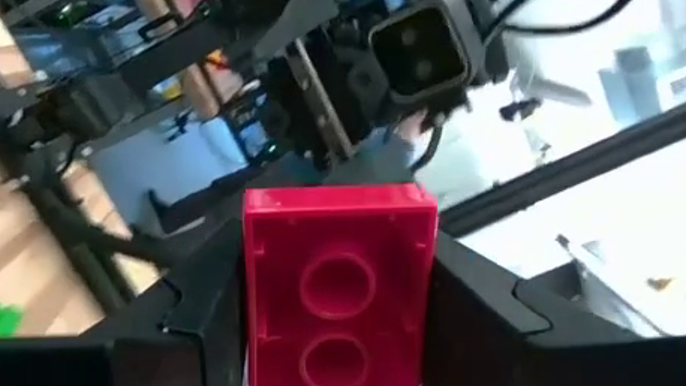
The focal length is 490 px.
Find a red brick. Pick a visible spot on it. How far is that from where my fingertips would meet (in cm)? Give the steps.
Where the fingertips would meet: pixel (329, 240), depth ≈ 11.0 cm
Red brick: pixel (337, 301), depth ≈ 8.2 cm
Forward = object depth − fingertip depth = 8.2 − 11.0 = -2.8 cm
Right of the fingertips ≈ -0.1 cm
Down from the fingertips ≈ 0.6 cm
Total distance = √(forward² + right² + down²) = √((-2.8)² + (-0.1)² + 0.6²) = 2.9 cm
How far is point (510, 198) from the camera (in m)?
0.630
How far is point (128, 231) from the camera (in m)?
0.838
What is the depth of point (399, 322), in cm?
8.3
